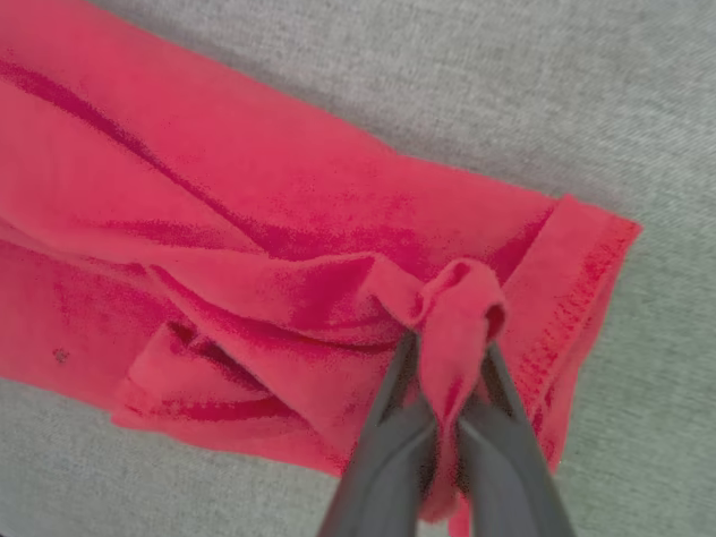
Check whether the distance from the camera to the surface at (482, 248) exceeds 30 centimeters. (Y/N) N
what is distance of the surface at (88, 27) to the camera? 14.9 centimeters
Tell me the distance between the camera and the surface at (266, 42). 15.4 centimeters
